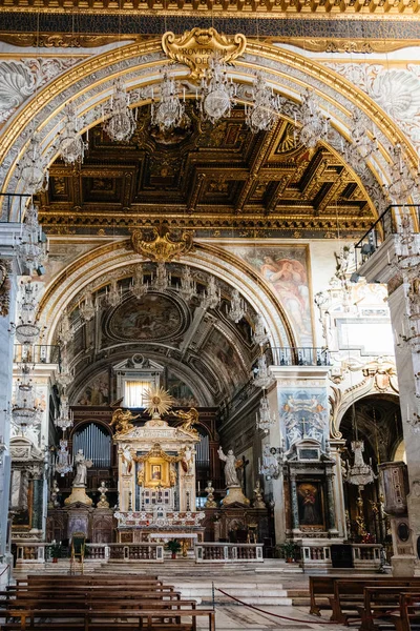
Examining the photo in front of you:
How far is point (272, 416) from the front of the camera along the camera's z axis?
72.6 ft

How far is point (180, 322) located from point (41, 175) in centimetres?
1562

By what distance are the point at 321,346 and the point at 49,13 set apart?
38.7 ft

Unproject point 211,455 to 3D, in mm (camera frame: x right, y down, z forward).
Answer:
(66, 5848, 31516)

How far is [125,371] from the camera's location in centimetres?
3247

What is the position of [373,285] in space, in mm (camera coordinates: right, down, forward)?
(5012, -919, 23188)

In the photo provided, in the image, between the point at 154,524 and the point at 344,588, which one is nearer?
the point at 344,588

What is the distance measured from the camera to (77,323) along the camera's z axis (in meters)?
24.4

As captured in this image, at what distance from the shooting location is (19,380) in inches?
763

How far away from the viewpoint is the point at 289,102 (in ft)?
50.1

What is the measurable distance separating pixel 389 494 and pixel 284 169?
9826 millimetres

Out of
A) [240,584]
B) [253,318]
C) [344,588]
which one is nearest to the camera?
[344,588]

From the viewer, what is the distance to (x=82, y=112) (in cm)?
1469

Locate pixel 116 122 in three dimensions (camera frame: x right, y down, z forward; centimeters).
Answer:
(-147, -301, 1181)

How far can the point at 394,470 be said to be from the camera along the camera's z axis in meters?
14.0

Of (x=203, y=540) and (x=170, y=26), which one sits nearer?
(x=170, y=26)

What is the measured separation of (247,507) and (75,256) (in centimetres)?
981

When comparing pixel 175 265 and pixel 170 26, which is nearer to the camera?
pixel 170 26

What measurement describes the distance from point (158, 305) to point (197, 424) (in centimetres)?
660

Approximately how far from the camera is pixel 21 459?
20125 millimetres

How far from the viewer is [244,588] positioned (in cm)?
1314

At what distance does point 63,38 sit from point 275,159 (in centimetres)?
704

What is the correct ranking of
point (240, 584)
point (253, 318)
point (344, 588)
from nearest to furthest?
point (344, 588), point (240, 584), point (253, 318)
